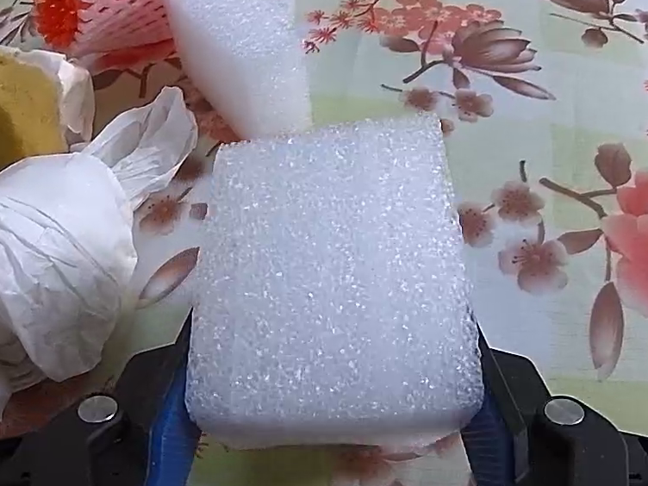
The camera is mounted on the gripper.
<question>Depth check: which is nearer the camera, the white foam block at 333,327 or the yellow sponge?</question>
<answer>the white foam block</answer>
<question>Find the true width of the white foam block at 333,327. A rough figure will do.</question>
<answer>5 centimetres</answer>
